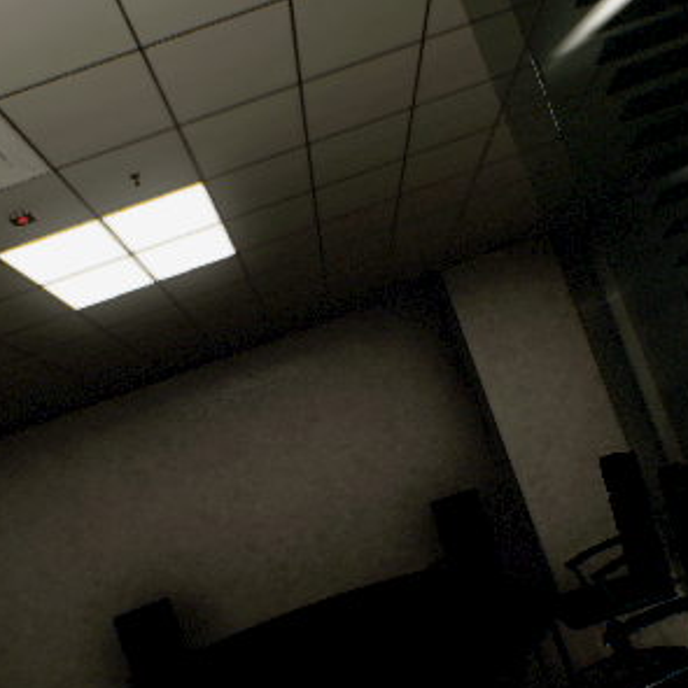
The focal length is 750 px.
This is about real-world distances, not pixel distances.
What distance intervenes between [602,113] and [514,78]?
105 centimetres

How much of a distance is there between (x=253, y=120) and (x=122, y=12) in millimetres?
869

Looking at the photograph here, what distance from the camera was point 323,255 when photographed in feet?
16.7

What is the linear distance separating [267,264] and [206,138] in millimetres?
1710

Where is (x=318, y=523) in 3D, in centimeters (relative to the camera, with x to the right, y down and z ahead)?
(-23, 162, 650)

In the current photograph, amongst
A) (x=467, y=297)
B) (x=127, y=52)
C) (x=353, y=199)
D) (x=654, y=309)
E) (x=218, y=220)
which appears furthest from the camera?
(x=467, y=297)

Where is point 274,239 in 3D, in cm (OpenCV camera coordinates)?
(-41, -58, 449)

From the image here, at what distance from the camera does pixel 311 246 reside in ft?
15.9

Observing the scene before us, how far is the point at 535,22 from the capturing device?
129 inches

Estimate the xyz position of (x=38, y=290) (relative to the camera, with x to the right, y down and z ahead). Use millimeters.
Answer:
(-1597, -254, 3989)

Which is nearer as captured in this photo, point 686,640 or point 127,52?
point 127,52

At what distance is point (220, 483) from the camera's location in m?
6.59

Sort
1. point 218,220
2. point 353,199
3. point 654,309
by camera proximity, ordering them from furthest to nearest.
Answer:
point 654,309 > point 353,199 > point 218,220

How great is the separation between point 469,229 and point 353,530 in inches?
108

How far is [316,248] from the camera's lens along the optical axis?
4.90m

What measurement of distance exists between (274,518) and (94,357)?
7.10 feet

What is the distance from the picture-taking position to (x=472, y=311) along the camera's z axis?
6478 mm

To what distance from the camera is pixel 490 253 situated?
6.58m

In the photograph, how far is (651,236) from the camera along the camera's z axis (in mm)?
5745

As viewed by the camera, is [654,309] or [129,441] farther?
[129,441]

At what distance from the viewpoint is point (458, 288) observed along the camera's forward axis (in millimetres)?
6517

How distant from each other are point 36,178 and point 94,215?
455 millimetres

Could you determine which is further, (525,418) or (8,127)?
(525,418)
